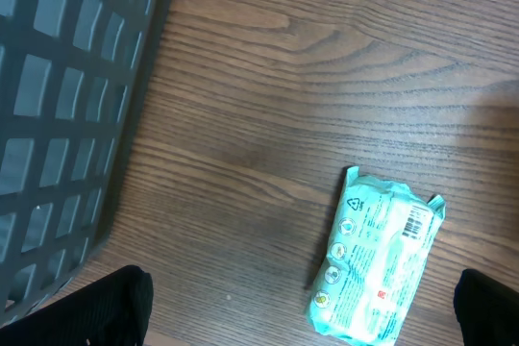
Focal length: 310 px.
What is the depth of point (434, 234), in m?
0.226
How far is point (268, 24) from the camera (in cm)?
24.3
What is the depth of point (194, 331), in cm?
26.8
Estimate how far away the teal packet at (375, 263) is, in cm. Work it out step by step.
True span ≈ 7.0 cm
Edge pixels: (329, 246), (419, 279)
Span in the image = sqrt((419 - 329)^2 + (279 - 246)^2) = 96 px
Depth = focal length * true span / span in the image = 310 * 7.0 / 96 = 22.6 cm
